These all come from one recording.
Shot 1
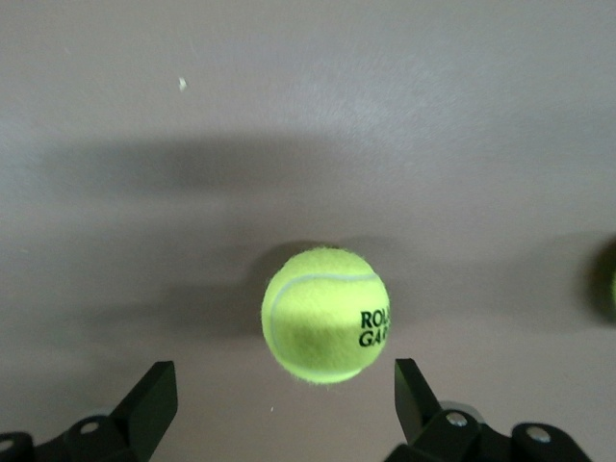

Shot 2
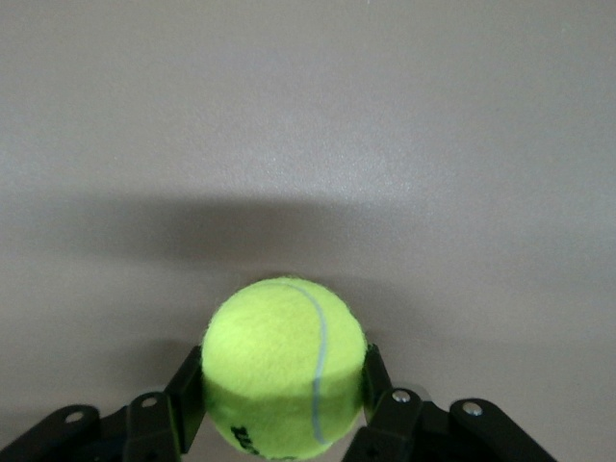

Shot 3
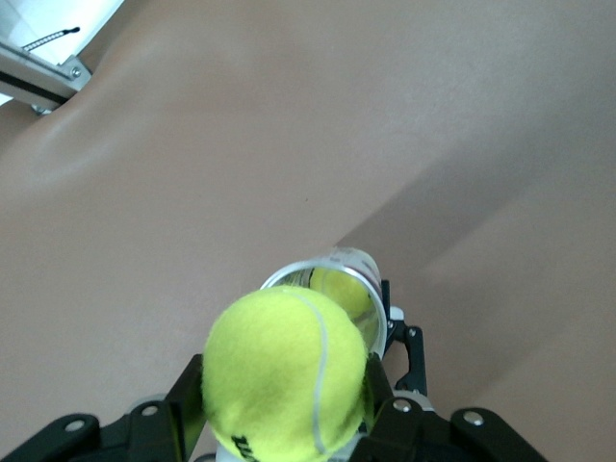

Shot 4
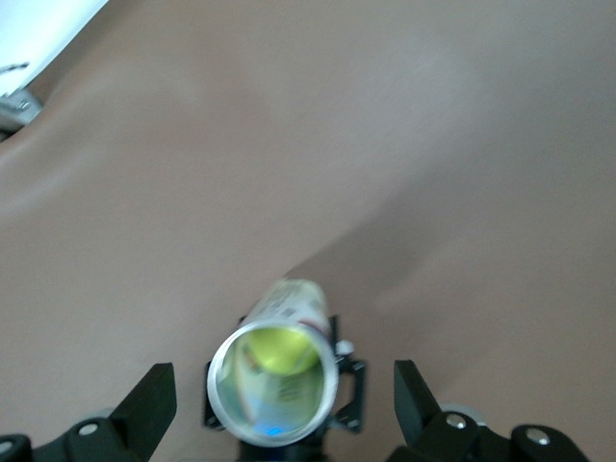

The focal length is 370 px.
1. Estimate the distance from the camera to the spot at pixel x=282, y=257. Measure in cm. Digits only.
43.1
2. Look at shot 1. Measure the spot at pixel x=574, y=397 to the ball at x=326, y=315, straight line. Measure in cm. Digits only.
20.2
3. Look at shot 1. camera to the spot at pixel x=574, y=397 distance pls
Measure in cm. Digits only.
24.9
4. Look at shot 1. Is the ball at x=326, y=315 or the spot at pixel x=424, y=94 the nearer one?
ball at x=326, y=315
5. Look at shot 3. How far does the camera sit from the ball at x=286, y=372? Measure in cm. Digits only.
12.3
